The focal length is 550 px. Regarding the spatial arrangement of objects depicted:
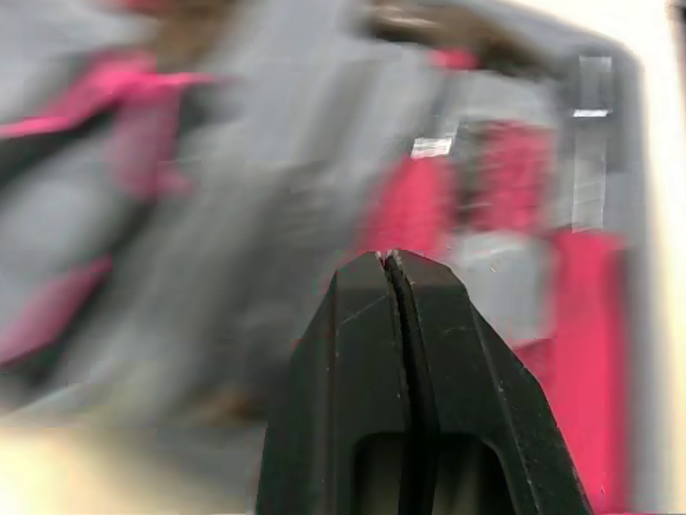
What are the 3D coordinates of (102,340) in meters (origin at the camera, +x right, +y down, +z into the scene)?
(-0.056, 0.019, 0.127)

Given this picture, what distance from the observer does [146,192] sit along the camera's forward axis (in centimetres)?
14.6

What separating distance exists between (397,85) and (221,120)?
0.205 feet

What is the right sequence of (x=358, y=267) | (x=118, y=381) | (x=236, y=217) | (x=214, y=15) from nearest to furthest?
1. (x=358, y=267)
2. (x=118, y=381)
3. (x=236, y=217)
4. (x=214, y=15)

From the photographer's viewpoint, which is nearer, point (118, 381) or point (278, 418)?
point (278, 418)

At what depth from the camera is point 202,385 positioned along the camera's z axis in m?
0.12

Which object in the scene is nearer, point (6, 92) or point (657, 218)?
point (6, 92)

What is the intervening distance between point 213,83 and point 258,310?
0.08 m

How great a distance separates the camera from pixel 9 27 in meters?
0.17

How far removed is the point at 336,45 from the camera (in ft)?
0.61

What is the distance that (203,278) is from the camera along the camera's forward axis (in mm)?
135

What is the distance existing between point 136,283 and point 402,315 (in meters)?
0.09

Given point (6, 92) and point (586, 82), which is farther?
point (586, 82)

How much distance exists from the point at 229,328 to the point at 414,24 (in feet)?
0.45

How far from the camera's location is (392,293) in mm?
76

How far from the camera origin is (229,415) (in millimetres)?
123

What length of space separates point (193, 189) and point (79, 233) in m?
0.03

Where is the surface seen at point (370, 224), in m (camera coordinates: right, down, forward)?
(0.008, -0.010, 0.157)

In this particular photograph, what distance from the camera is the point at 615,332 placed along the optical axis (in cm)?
15.1

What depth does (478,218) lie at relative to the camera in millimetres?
161

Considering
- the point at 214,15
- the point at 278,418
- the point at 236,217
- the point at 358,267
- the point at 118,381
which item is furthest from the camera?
the point at 214,15

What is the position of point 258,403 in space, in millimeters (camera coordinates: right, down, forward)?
(-19, 33, 126)

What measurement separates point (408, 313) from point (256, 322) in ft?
0.23
